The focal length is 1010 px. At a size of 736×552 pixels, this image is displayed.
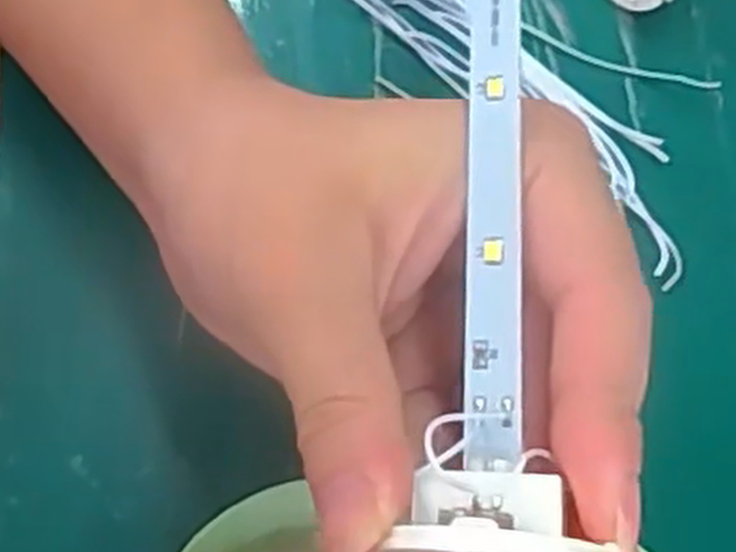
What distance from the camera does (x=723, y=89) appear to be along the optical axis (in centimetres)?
34.3

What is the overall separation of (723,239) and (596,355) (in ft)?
0.56

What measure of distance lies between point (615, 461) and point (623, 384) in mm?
14

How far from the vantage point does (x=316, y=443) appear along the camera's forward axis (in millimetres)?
171

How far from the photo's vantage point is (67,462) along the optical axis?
0.903 feet

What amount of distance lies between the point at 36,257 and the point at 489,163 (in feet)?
0.51

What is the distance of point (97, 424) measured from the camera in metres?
0.28

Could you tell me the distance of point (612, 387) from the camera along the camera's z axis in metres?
0.17

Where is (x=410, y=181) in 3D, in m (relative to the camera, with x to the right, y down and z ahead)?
(0.007, -0.018, 0.200)

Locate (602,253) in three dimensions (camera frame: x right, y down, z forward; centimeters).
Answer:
(3.9, -0.4, 18.4)

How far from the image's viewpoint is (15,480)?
272 mm

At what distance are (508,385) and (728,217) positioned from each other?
0.585ft

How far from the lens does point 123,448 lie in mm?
279

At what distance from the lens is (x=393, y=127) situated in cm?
20.8

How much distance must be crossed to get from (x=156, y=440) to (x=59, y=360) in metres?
0.04

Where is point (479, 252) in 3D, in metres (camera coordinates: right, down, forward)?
(0.019, -0.004, 0.188)

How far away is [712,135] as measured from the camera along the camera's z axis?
338 mm

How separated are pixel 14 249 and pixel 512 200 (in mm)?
164
